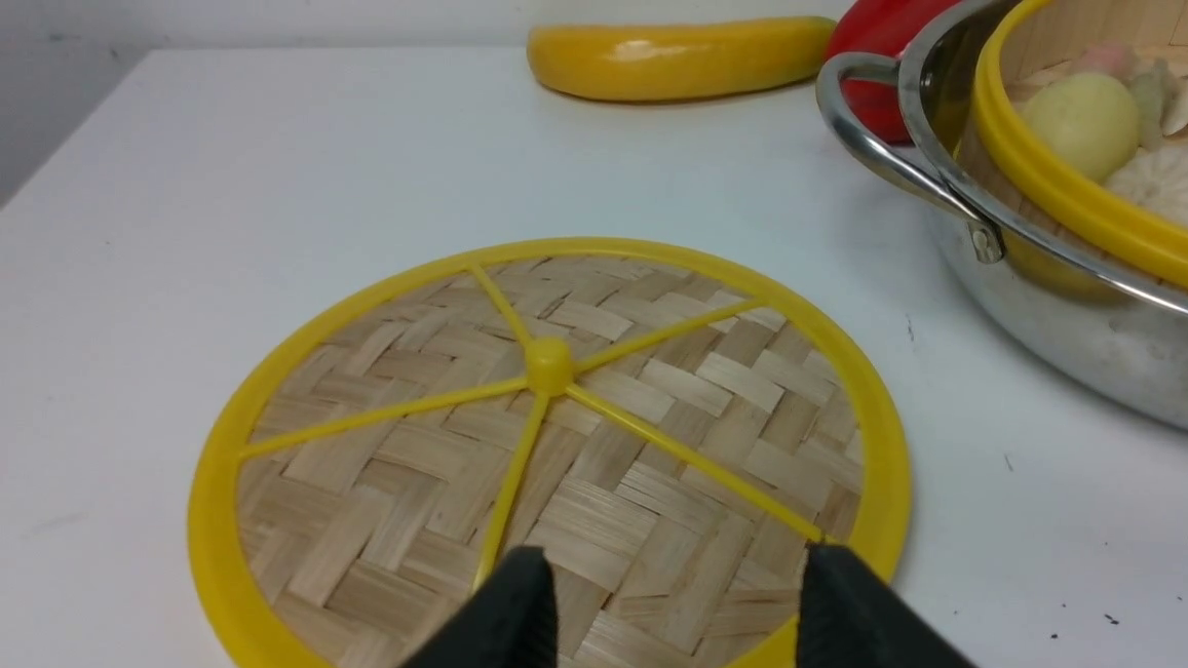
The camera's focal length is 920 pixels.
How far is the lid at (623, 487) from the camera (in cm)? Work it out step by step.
True size ≈ 21.3 cm
Endpoints: (195, 487), (909, 487)
Size in pixels = 909 - 195 = 714 px
Distance from the camera = focal length * true size / size in pixels = 920 * 21.3 / 714 = 27.4 cm
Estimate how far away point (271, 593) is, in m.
0.249
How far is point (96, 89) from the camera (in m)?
0.557
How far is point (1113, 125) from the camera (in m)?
0.309
